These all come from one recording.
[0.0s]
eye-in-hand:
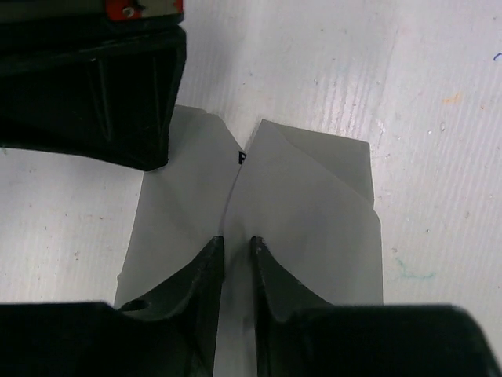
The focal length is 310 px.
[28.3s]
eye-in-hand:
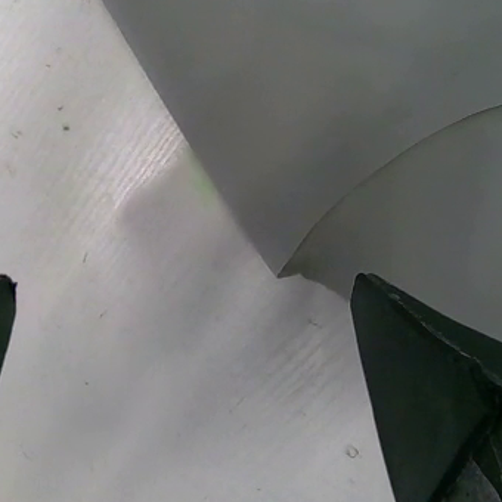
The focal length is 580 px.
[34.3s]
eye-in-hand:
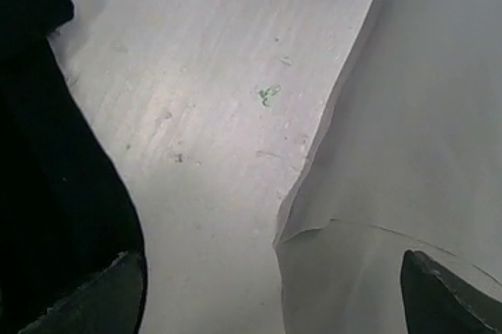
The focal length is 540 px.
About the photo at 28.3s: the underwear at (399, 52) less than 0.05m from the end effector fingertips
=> No.
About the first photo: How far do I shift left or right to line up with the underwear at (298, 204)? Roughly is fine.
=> 0.03m to the right.
